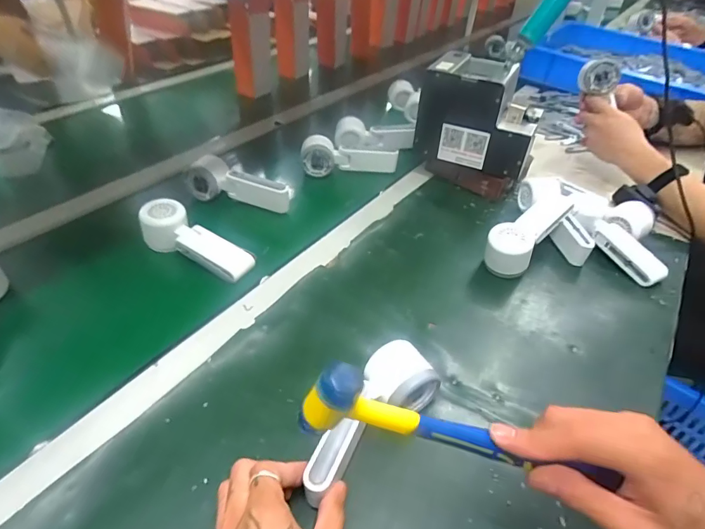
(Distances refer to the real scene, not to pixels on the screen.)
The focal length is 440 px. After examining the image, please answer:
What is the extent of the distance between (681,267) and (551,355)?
0.28m

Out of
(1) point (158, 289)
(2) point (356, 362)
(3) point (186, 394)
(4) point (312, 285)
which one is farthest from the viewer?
(1) point (158, 289)

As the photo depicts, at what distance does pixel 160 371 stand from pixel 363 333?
0.697 feet

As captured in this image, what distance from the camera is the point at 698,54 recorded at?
1.24 metres

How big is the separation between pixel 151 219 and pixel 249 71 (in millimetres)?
572

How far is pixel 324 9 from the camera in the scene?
1155 millimetres

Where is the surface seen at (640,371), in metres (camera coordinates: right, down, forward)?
(0.311, 0.115, 0.479)

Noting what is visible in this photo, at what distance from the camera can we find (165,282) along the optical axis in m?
0.60

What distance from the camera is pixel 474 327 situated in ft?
1.69

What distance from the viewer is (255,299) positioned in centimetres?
52.4

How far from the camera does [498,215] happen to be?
0.70 meters

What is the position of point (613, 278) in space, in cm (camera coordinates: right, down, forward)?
(34.9, 1.9, 59.3)

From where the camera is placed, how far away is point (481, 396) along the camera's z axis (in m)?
0.45

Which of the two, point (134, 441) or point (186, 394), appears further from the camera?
point (186, 394)

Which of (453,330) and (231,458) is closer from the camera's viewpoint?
(231,458)

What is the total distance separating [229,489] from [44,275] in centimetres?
39.7

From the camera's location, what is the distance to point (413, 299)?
54.6 centimetres

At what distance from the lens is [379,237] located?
2.051ft

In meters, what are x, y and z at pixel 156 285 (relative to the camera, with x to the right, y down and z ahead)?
(-0.266, 0.028, 0.603)

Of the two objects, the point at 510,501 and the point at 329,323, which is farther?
the point at 329,323

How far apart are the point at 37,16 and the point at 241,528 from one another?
231.9 cm

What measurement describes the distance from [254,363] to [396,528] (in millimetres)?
200

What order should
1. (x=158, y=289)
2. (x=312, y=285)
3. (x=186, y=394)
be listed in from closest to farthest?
(x=186, y=394) < (x=312, y=285) < (x=158, y=289)
